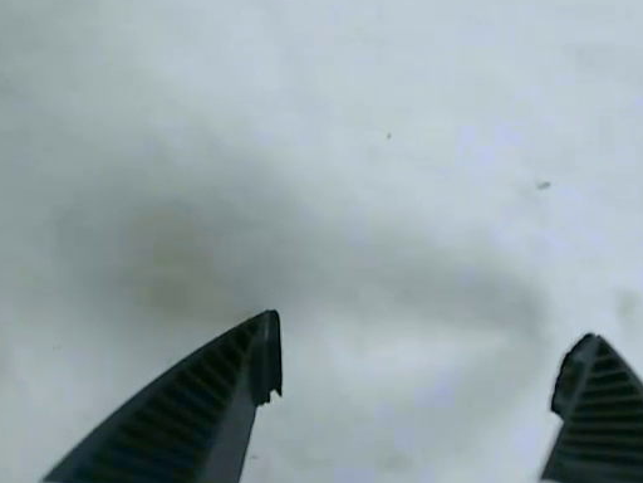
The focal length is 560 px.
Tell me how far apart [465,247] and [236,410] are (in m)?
0.056

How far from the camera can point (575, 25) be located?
99mm

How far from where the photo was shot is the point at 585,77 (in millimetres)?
103

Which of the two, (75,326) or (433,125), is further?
(75,326)

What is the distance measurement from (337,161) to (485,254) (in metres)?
0.037

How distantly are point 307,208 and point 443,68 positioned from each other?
0.037m

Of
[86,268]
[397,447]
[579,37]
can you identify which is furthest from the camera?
[397,447]

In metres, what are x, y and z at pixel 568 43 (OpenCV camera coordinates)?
(0.043, -0.034, 0.100)

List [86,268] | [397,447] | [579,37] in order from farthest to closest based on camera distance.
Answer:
1. [397,447]
2. [86,268]
3. [579,37]

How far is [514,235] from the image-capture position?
117 millimetres

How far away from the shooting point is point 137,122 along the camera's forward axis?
0.106 meters

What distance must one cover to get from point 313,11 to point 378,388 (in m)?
0.085

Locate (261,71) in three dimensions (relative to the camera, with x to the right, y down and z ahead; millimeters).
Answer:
(-11, -31, 102)

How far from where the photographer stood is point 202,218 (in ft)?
0.374

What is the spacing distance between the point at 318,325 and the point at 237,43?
0.203 feet

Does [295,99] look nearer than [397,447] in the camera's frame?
Yes

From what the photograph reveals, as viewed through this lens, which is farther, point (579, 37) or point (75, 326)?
point (75, 326)

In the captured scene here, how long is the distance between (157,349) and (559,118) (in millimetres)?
97

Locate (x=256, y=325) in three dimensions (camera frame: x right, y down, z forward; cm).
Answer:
(-1.3, 1.7, 11.6)

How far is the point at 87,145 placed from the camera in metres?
0.107

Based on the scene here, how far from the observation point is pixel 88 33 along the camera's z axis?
0.321 feet

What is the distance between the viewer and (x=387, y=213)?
11.5 cm

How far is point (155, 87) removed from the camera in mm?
104
